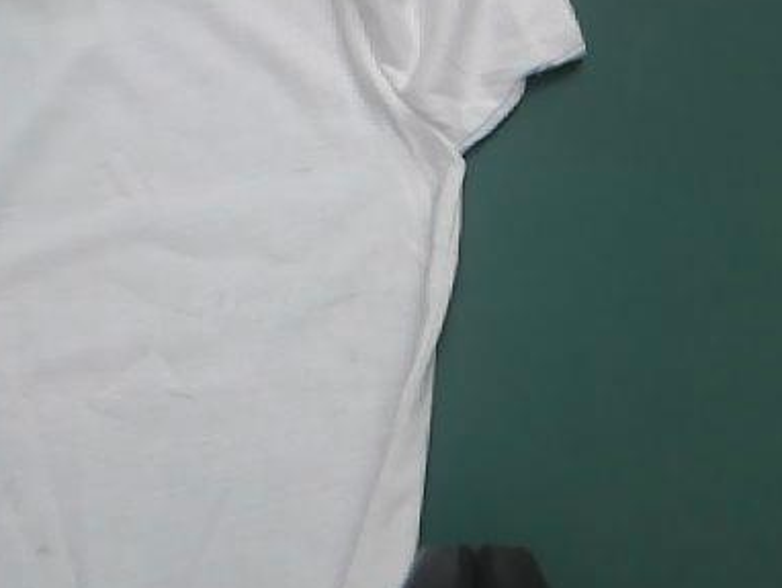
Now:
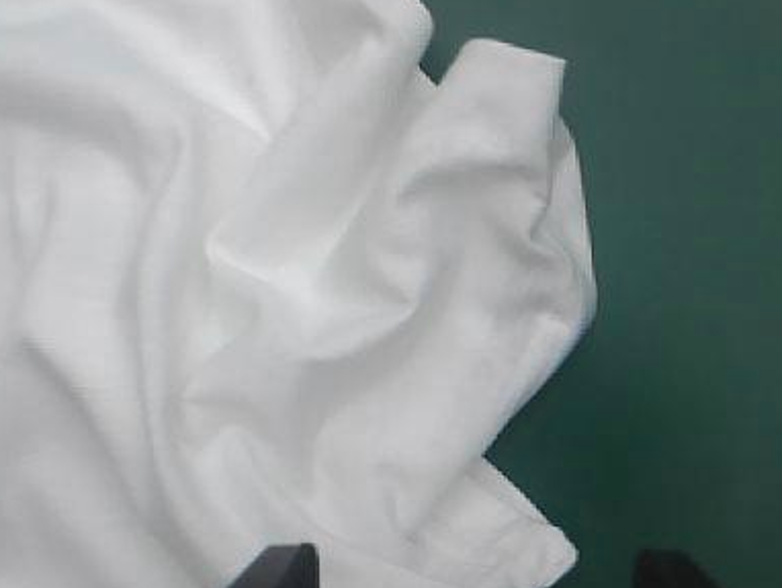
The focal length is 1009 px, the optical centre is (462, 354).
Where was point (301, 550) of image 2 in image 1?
on the gripper
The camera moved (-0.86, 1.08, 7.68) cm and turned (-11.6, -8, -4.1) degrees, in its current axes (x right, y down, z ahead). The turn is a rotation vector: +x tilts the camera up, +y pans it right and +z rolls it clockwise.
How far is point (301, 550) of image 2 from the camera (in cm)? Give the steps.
In image 1: it moves with the camera, so can't triangulate
Estimated depth ≈ 11.7 cm
